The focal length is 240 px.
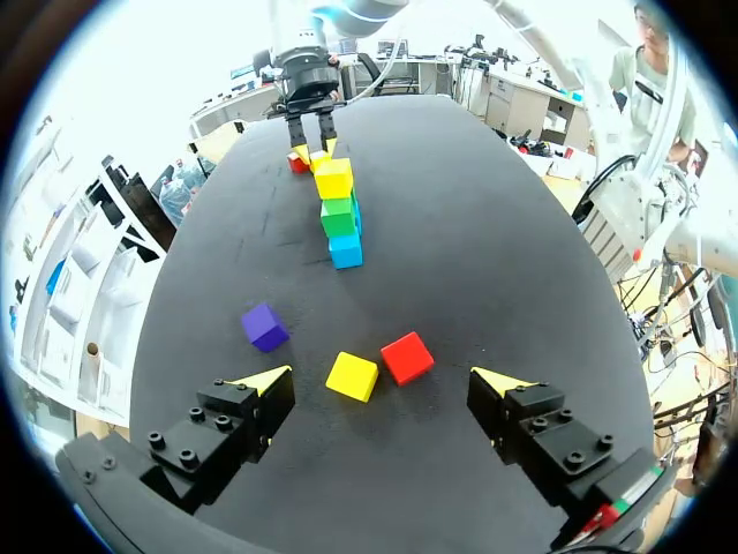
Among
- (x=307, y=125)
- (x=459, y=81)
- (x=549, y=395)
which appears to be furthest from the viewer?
(x=459, y=81)

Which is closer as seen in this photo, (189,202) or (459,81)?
(189,202)

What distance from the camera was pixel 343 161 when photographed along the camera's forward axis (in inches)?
8.77

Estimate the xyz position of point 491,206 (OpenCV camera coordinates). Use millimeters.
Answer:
(156, -106, 302)

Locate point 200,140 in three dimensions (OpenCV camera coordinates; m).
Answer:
(-1.201, -0.948, 1.075)

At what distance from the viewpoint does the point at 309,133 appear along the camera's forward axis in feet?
1.59

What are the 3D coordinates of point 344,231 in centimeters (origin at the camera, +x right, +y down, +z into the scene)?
(-3.5, -5.0, 23.5)

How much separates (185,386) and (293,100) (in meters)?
0.42

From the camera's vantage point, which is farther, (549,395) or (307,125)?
(307,125)

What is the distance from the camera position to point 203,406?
61 mm

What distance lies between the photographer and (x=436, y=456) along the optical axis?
156 mm

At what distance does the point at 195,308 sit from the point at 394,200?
302 mm

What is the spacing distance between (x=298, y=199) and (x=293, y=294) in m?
0.17

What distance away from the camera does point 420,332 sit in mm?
215

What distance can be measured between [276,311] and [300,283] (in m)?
0.04

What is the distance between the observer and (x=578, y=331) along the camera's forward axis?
0.20 m

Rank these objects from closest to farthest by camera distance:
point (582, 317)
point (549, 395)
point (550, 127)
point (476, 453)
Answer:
point (549, 395)
point (476, 453)
point (582, 317)
point (550, 127)

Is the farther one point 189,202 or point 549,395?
point 189,202

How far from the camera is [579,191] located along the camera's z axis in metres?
1.54

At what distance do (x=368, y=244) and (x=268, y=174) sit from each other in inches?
10.92

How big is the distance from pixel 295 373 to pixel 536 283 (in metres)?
0.27

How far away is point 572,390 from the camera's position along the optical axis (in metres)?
0.17

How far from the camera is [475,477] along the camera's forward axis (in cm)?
14.1
